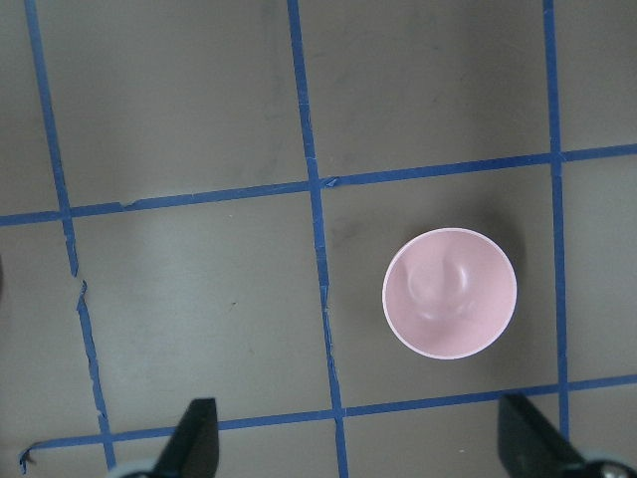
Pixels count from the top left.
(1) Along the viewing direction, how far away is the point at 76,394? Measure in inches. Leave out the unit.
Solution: 19
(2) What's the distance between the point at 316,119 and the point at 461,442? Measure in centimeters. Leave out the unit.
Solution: 36
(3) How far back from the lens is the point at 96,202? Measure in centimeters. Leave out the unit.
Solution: 45
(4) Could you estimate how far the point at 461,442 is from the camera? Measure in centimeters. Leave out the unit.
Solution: 49
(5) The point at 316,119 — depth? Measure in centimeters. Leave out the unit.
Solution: 44
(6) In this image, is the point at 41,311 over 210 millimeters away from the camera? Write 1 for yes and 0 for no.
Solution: 1
